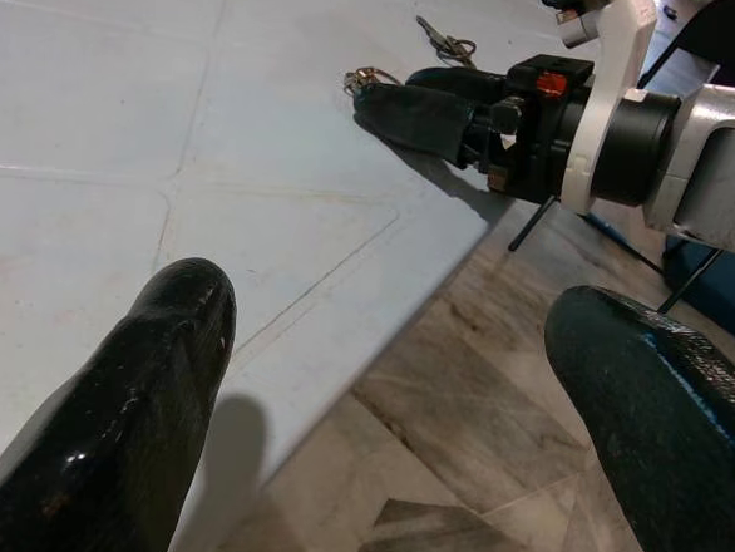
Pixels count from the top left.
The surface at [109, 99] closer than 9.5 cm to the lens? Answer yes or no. No.
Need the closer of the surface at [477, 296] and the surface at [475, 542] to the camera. the surface at [475, 542]
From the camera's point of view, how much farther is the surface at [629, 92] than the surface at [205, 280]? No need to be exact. Roughly 11 cm.
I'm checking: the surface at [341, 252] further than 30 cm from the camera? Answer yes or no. No.
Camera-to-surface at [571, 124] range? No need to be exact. Roughly 20 cm from the viewpoint.
